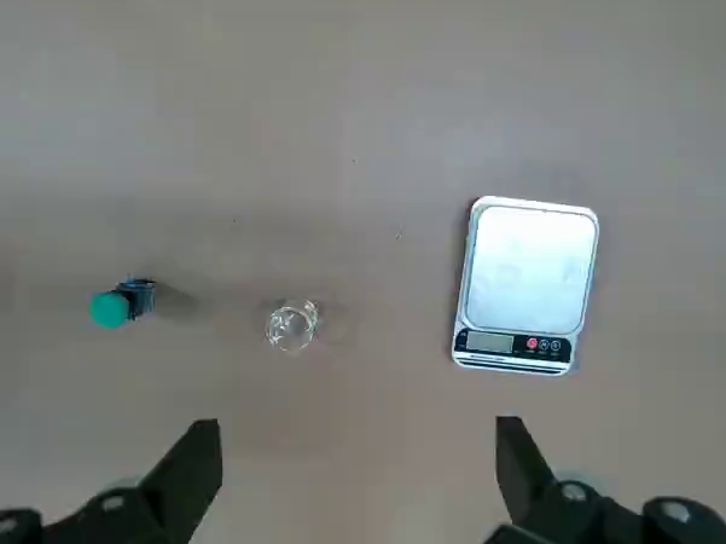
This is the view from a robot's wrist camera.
Query: What lateral offset do the fingertips have to make up to be aligned with the green button? Roughly is fine.
Result: left: 279 mm
Query: What lateral offset do the fingertips have to make up to be aligned with the scale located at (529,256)? Roughly is fine.
Result: right: 165 mm
Query: find the forward offset of the scale from the fingertips along the gripper's pointing direction
Roughly is fine.
Result: ~372 mm
Query: Does the TCP fall short of the green button after 200 mm along its heading? (yes/no)
Result: yes
